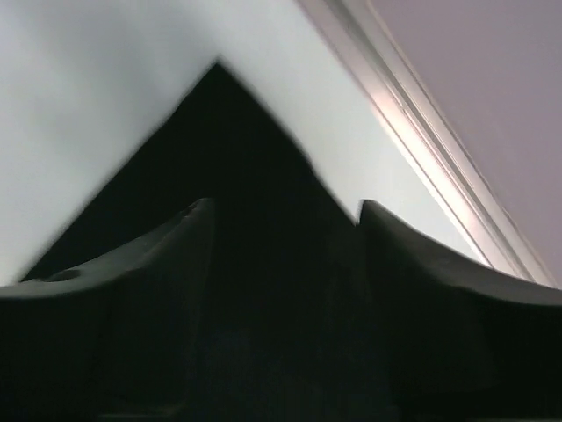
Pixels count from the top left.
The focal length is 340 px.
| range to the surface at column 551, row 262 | 10 in |
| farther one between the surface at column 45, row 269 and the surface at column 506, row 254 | The surface at column 506, row 254 |
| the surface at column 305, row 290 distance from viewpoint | 9 in |
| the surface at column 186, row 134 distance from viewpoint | 8 in |
